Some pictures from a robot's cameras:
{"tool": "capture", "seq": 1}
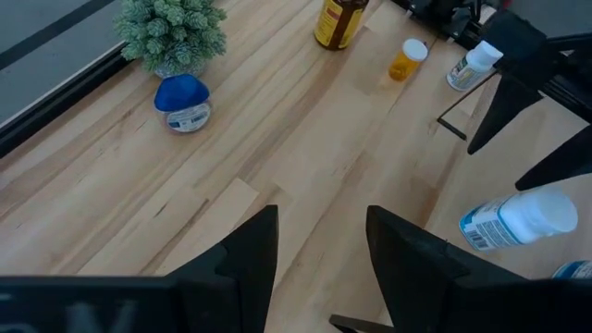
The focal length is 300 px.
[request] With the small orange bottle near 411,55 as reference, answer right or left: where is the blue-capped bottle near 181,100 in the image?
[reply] Left.
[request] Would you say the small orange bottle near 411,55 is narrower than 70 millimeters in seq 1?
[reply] Yep.
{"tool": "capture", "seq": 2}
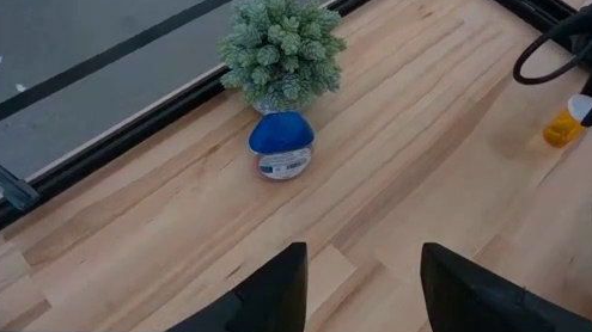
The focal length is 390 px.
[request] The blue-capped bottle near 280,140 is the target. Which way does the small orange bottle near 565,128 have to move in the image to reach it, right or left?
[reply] Left.
